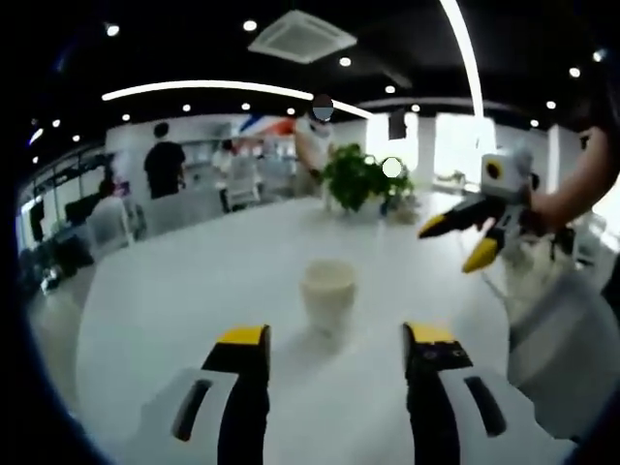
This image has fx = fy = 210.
If the photo were read like a map with north at the top, which of the potted plant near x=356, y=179 or the white cup would be further south? Answer: The white cup
Trimming the image from the top edge downward, which of the white cup or the potted plant stays visible longer? Answer: The white cup
Which statement about distance from the camera is false: the white cup is nearer or the potted plant is nearer? Answer: The potted plant is nearer
